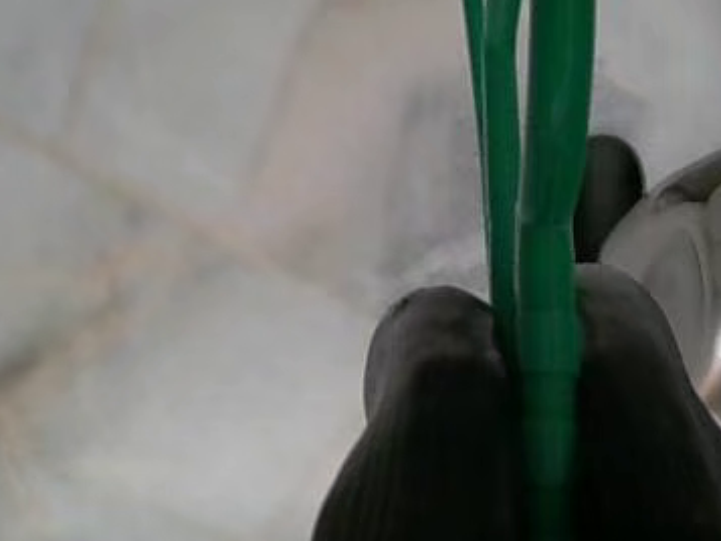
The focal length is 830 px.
Seen from the camera, which is farther off, the point at 108,368 or the point at 459,350?
point at 108,368
Let me know the depth of the point at 162,342. I need it in cm. Leave out the unit.
66.5
Seen from the camera, which is farther off, the point at 645,49 or the point at 394,323?
point at 645,49
What's the range from the camera to the point at 227,340? I need it in cm. Leave out the unit.
65.9
